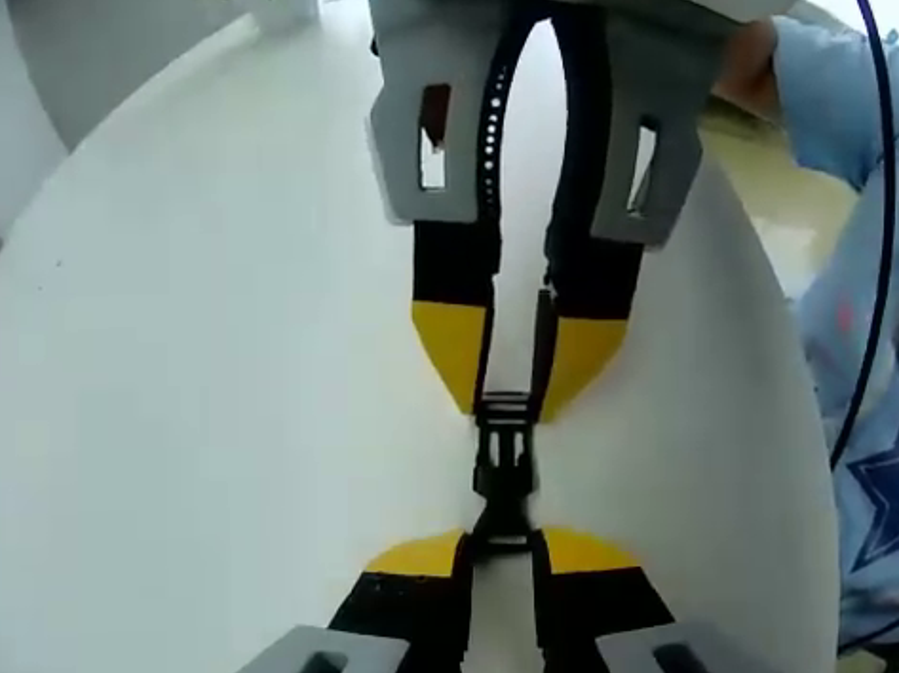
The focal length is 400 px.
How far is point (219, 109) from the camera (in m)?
0.322
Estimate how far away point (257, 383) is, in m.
0.156
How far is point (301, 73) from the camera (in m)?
0.342
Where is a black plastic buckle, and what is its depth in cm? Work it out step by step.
Location: (504, 474)
Opposite edges: (474, 473), (534, 475)
Span in the image = √((534 - 474)² + (475 - 473)²) = 60 px
Real span ≈ 2.1 cm
Distance from the camera = focal length · real span / span in the image = 400 · 2.1 / 60 = 14.0 cm
